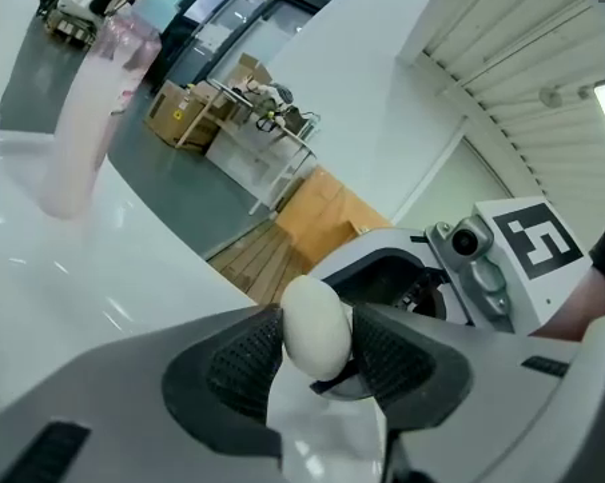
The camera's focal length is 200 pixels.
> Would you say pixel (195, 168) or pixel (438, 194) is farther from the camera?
pixel (438, 194)
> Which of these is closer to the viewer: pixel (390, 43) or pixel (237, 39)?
pixel (390, 43)
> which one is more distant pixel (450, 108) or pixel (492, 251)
pixel (450, 108)
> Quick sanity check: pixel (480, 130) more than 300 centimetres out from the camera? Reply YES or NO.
NO
